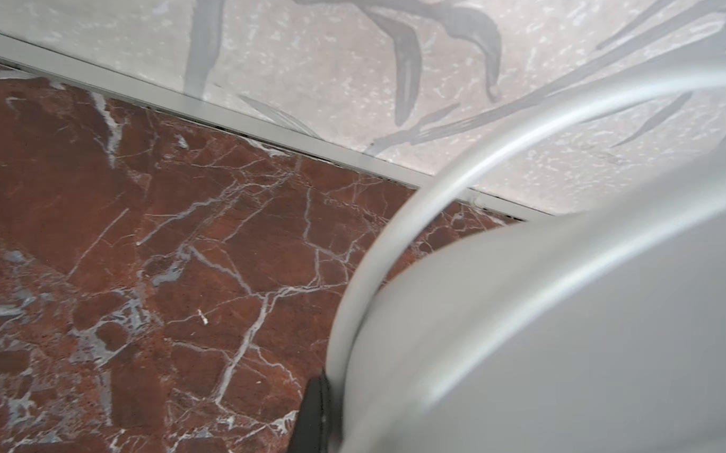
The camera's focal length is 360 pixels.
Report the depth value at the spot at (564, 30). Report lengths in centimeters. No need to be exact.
Its depth is about 29 cm.
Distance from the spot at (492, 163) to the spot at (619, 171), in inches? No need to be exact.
It comes to 20 in.
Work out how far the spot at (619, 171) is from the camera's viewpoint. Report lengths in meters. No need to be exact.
That's 0.48 m.
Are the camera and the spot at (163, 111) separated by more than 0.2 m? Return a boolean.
True
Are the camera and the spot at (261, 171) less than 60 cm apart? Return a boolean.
True
